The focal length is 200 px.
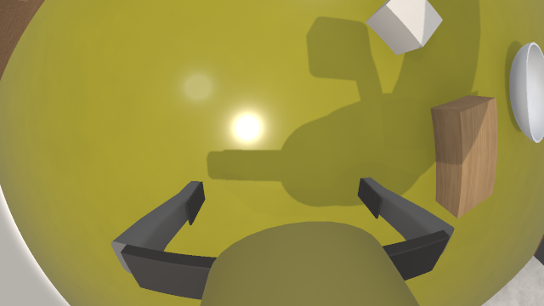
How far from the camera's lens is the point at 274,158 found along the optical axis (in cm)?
15.3

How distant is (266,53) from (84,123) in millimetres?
203

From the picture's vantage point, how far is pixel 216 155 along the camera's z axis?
0.155 meters

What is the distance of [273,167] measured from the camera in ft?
0.509

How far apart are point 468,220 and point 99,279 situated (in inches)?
23.43

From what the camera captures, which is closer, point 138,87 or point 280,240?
point 280,240

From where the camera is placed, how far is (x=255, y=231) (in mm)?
172

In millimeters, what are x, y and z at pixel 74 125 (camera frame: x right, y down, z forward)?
(-227, -32, 154)

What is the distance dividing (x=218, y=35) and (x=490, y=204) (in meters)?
0.377

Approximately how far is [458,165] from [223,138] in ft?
0.624

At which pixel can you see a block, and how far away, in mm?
(465,151), 107 mm

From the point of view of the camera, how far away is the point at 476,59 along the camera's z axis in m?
0.117

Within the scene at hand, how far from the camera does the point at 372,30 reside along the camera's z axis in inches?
4.85

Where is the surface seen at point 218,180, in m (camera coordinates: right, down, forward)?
(-0.044, 0.022, 0.160)

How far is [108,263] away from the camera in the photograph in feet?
0.687

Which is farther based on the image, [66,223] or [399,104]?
[66,223]

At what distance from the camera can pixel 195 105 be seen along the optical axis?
0.476ft

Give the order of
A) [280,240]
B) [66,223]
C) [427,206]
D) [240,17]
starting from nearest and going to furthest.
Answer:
[280,240], [240,17], [427,206], [66,223]
